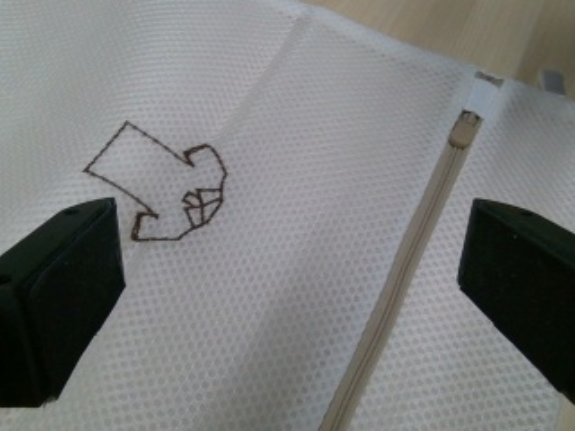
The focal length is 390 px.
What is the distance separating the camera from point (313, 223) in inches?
7.59

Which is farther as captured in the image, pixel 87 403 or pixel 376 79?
pixel 376 79

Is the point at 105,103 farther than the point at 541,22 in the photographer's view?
No

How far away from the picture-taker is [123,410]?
0.510 ft

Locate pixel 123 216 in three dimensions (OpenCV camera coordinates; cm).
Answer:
(-8.0, 0.0, 18.6)

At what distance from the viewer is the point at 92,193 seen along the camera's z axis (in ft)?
0.62

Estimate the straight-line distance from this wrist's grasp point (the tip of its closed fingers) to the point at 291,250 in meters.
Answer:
0.08

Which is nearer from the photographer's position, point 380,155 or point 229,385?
point 229,385

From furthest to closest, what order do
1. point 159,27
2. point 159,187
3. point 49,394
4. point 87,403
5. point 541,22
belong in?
point 541,22 → point 159,27 → point 159,187 → point 87,403 → point 49,394

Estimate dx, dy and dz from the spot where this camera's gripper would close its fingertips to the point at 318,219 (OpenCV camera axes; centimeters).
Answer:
(1.2, 0.0, 8.2)

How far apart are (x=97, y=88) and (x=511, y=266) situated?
222 millimetres

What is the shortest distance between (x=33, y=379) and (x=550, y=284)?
94mm

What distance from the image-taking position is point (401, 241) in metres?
0.19

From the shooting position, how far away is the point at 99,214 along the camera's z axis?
8.6 cm

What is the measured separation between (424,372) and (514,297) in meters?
0.10

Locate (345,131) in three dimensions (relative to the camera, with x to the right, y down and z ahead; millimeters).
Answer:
(32, -46, 215)

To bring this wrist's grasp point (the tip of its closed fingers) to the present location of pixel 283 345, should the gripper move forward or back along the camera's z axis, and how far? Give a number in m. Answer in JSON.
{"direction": "forward", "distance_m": 0.058}

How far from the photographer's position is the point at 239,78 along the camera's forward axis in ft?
0.74

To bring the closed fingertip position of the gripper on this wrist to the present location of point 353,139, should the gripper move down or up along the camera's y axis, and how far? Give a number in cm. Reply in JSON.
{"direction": "up", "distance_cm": 4.3}

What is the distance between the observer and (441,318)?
0.18 metres

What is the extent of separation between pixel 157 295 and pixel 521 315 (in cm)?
14.1

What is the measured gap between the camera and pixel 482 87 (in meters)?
0.24

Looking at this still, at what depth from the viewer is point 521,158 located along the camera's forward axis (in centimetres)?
21.8

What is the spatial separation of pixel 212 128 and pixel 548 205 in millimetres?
180

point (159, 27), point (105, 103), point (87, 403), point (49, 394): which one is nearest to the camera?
point (49, 394)

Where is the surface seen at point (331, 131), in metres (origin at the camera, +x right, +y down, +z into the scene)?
(0.024, -0.046, 0.214)

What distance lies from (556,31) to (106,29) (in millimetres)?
287
